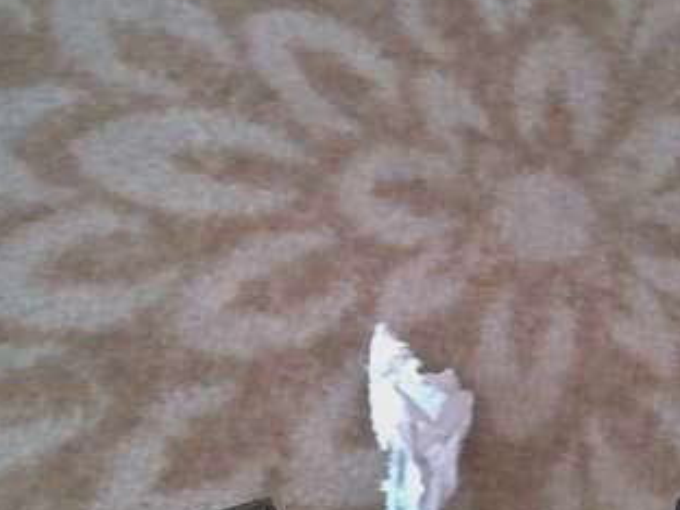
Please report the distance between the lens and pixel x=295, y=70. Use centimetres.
That's 27.8 cm.
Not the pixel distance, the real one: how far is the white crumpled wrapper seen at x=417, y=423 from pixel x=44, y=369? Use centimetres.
Somewhere around 10.7 cm.
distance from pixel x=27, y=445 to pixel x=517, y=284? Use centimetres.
Somewhere around 14.7 cm.
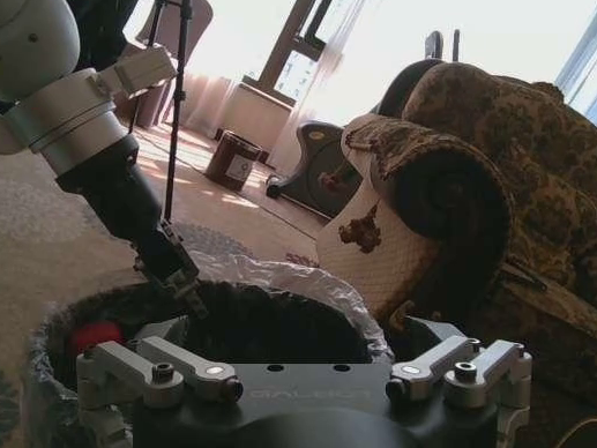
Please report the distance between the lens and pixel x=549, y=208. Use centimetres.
That's 146.5 cm.
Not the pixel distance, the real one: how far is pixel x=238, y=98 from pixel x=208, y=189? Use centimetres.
Somewhere around 142.9 cm.
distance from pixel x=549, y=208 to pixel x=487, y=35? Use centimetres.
Somewhere around 223.3 cm.
